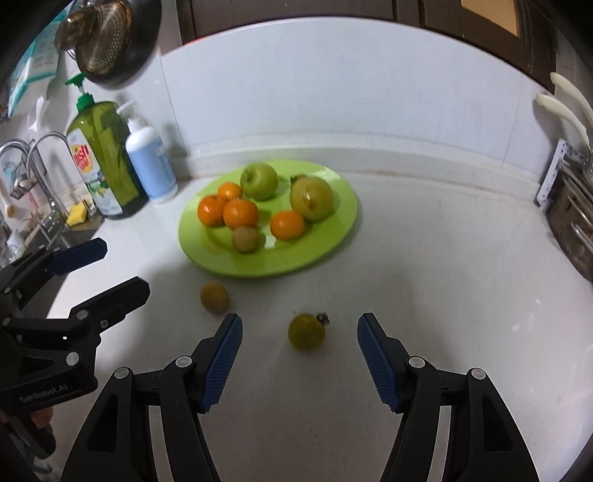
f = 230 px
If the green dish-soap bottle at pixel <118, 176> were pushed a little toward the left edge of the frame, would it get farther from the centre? Yes
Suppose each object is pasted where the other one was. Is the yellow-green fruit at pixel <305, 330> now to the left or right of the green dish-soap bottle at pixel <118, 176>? Left
